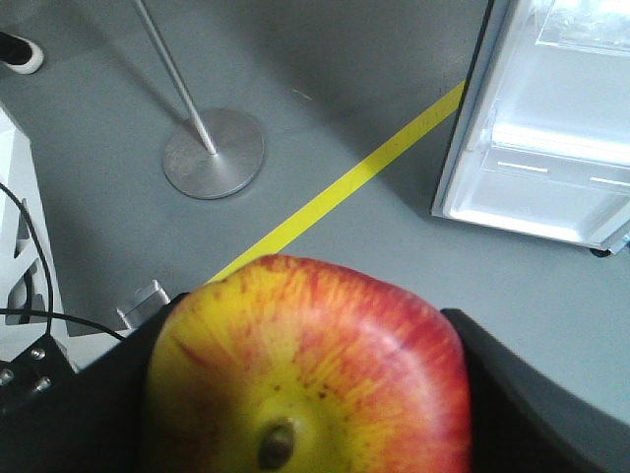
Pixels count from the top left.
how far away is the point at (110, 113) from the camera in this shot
about 146.2 centimeters

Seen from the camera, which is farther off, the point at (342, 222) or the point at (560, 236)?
the point at (342, 222)

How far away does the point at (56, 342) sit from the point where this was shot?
about 44.4 centimeters

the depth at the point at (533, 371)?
about 9.0 centimeters

